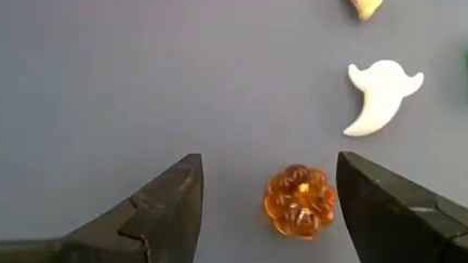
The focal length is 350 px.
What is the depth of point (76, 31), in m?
0.121
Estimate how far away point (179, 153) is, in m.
0.118
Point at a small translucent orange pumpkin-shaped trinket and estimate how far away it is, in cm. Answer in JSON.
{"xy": [301, 197], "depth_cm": 11.2}
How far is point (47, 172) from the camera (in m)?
0.108
